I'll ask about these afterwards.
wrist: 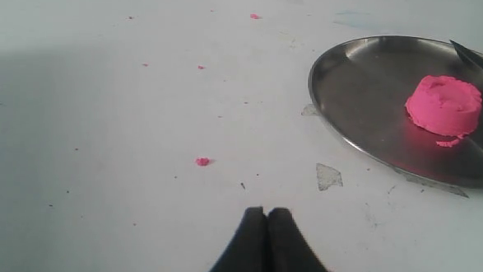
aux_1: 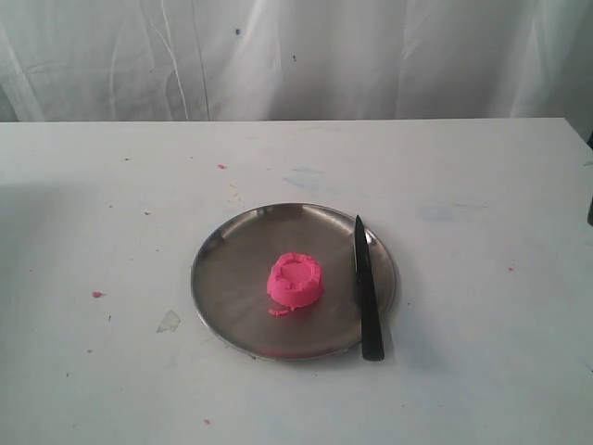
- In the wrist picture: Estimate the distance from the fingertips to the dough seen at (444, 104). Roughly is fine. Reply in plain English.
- About 13 in straight-line.
